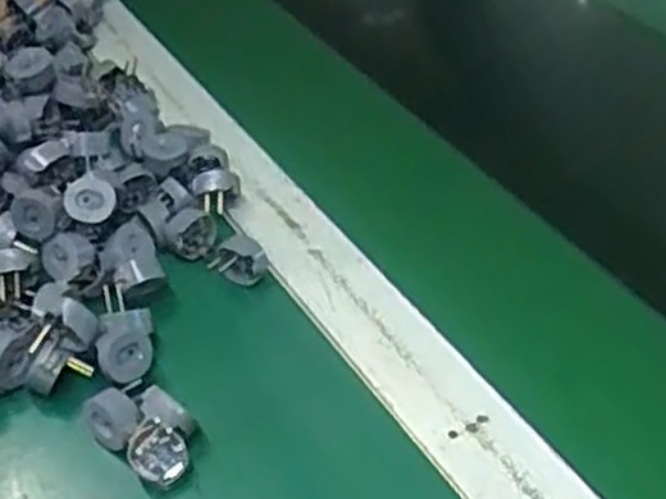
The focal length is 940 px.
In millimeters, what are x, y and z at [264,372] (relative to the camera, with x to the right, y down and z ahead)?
(-35, 63, 476)

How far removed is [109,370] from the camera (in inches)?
17.83

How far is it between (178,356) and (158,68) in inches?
9.59

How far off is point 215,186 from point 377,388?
6.33 inches

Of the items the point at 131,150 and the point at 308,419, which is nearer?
the point at 308,419

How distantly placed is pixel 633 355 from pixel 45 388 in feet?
1.021

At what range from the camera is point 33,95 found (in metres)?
0.578

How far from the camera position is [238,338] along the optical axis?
1.628 ft

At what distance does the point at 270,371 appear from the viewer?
47.7 centimetres

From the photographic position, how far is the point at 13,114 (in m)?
0.557

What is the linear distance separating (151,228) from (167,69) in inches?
6.41

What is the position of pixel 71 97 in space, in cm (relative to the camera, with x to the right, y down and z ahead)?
(-16.9, -9.8, 59.0)

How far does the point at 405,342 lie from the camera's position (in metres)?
0.497

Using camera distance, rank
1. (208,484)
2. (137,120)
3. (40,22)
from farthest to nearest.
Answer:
(40,22) → (137,120) → (208,484)

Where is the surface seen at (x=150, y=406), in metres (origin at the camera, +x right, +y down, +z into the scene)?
(-0.087, 0.075, 0.440)

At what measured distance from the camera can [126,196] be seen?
0.552 m

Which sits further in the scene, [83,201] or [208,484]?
[83,201]

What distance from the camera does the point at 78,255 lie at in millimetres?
503

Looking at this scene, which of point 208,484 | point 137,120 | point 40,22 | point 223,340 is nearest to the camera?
point 208,484

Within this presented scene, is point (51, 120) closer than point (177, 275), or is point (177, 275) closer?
point (177, 275)

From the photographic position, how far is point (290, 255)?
539 millimetres

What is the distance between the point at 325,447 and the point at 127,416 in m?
0.096

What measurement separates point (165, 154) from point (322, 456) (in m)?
0.218
